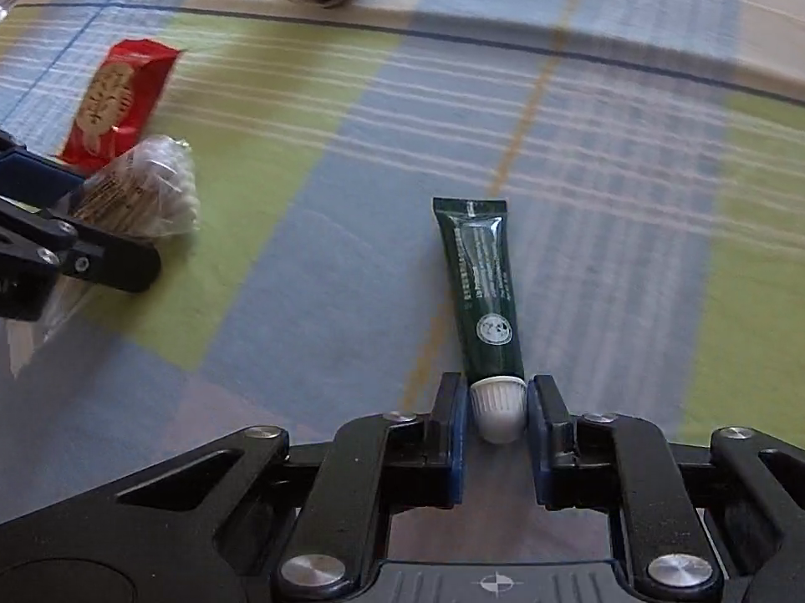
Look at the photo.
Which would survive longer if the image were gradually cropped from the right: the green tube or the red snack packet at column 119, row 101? the red snack packet
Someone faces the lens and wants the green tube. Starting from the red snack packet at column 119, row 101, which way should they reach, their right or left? left
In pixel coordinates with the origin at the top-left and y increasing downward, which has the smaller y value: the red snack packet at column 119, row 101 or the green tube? the red snack packet
